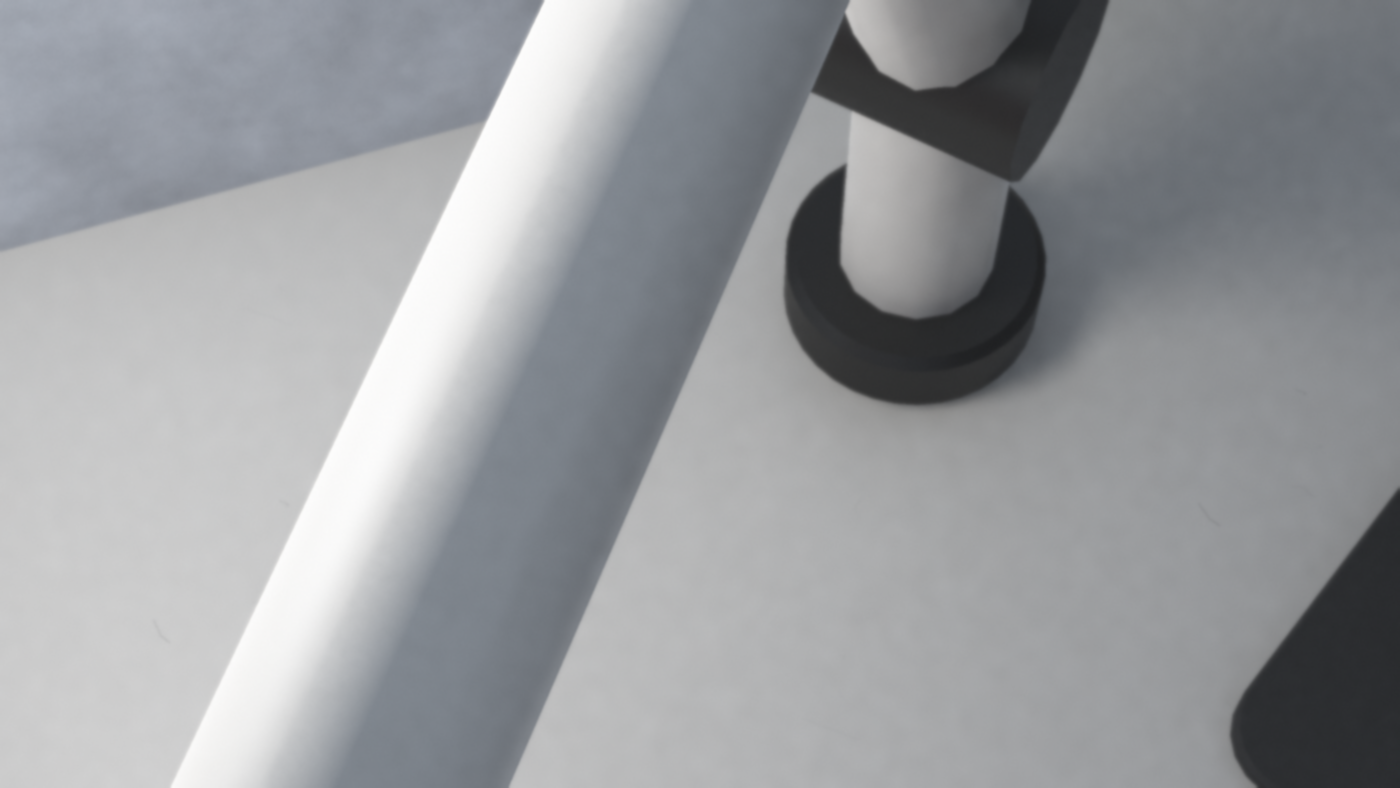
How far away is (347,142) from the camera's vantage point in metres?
0.950

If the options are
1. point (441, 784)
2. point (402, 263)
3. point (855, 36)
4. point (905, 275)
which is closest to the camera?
point (441, 784)

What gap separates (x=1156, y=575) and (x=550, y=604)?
47.4cm

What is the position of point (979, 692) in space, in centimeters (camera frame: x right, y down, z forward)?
(10.2, 10.8, 84.9)

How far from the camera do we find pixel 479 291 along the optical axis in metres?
0.446

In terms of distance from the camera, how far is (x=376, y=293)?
929mm

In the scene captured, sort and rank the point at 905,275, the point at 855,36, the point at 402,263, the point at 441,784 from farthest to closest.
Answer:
1. the point at 402,263
2. the point at 905,275
3. the point at 855,36
4. the point at 441,784

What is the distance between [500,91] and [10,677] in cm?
30.1

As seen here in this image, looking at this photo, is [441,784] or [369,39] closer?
[441,784]

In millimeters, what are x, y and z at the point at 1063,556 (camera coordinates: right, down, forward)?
(136, 61, 873)

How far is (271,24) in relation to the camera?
34.31 inches

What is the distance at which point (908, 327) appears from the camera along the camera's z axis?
88.0 cm

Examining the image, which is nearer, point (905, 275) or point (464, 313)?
point (464, 313)

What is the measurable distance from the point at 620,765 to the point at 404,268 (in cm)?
22.6

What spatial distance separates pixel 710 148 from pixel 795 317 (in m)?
0.443

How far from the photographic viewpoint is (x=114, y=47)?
855 mm

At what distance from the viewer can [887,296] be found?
87.3cm

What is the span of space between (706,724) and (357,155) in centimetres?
28.5

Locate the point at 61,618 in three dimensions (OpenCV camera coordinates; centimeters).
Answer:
(-23.7, 8.3, 86.5)

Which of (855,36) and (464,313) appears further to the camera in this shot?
(855,36)

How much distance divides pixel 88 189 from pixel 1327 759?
0.518 m

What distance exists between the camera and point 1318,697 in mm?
836

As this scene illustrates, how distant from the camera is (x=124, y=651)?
859mm
